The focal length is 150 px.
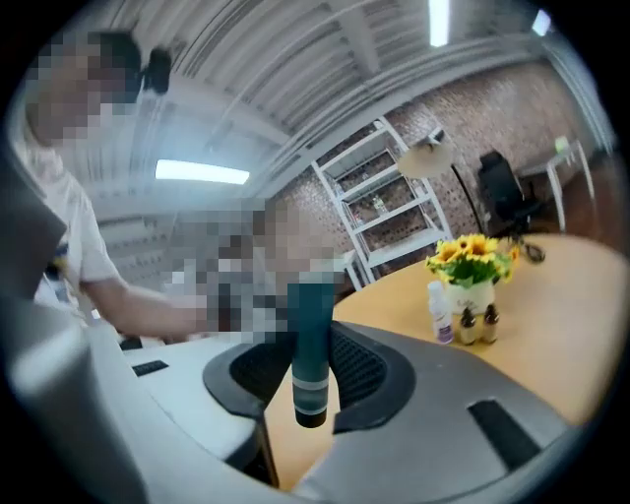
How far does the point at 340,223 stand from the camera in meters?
2.411

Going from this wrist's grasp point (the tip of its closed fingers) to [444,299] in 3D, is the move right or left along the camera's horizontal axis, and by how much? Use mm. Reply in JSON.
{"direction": "right", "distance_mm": 256}

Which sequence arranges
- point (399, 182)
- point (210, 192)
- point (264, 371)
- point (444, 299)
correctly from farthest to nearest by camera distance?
point (210, 192) > point (399, 182) > point (444, 299) > point (264, 371)

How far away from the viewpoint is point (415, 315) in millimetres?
354

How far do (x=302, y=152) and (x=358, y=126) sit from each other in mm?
1050

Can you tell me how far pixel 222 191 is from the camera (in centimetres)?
271.8

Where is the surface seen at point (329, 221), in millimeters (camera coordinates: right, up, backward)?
(293, 423, -2496)

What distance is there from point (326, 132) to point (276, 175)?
4.132ft

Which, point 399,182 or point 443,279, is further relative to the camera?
point 399,182

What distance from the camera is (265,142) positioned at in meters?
2.238

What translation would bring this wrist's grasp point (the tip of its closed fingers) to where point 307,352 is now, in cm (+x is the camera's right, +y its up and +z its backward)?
(0.4, -2.7, 0.9)

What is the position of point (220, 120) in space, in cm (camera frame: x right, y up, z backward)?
(-124.6, 171.0, -144.3)

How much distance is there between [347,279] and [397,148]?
2.242m

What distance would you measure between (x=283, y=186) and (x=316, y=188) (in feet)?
2.363

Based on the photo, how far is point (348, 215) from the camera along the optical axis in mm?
2238

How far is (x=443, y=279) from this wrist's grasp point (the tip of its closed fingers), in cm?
32.2

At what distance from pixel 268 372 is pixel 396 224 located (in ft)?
7.647

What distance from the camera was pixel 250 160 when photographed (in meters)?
2.558

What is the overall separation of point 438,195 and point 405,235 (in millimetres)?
761

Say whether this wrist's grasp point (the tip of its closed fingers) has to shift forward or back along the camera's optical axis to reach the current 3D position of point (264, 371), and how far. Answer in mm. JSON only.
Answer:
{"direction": "back", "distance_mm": 31}

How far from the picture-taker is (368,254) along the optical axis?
2.196 meters

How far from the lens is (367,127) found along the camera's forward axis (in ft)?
6.150

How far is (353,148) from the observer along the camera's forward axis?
1.463 meters

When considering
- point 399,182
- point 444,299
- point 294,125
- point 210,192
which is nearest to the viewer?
point 444,299

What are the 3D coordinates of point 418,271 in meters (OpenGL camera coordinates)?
(0.488, -0.112, -0.587)

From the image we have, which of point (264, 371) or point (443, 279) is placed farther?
point (443, 279)
